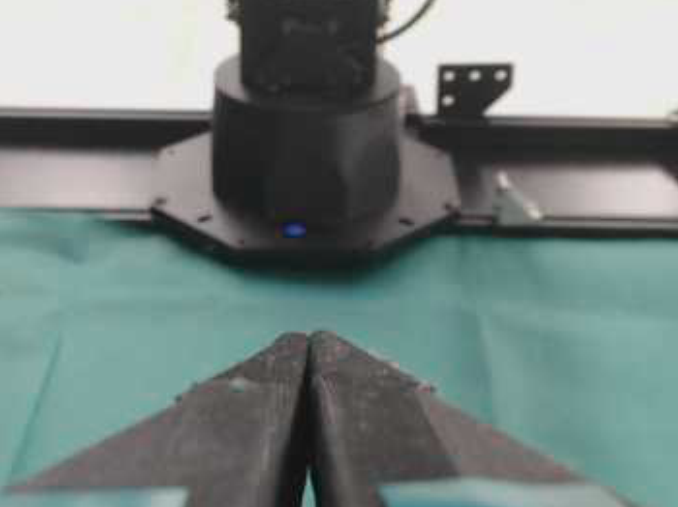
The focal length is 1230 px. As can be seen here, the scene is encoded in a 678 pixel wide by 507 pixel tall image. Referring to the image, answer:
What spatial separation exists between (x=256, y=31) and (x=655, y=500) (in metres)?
0.368

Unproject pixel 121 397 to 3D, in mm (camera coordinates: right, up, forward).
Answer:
(-114, -76, 641)

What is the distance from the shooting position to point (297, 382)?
0.149 meters

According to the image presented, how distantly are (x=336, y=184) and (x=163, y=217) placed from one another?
113 mm

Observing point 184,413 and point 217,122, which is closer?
point 184,413

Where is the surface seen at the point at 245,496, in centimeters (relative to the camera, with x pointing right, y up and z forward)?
(-0.8, -2.0, 10.2)

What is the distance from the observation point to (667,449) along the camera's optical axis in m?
0.621

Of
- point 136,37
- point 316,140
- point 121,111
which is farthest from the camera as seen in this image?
point 136,37

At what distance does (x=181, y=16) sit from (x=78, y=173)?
2517 mm

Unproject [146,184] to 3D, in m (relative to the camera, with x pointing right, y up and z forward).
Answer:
(-0.136, 0.049, 0.870)

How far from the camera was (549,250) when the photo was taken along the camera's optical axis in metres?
0.789

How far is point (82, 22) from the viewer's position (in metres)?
3.265

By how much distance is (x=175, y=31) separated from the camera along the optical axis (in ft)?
10.546

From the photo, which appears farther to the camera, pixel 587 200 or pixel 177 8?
pixel 177 8

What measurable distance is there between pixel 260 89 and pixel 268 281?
0.394ft

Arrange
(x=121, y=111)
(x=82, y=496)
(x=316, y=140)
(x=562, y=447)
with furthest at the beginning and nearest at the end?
(x=121, y=111) → (x=316, y=140) → (x=562, y=447) → (x=82, y=496)

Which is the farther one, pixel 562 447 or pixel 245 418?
pixel 562 447

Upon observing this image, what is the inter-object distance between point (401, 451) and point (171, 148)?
2.502 ft

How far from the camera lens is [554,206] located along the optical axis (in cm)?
85.6

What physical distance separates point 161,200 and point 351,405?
2.213ft

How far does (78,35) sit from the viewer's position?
124.80 inches

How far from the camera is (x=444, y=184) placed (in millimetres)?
830

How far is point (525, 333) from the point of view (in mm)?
708
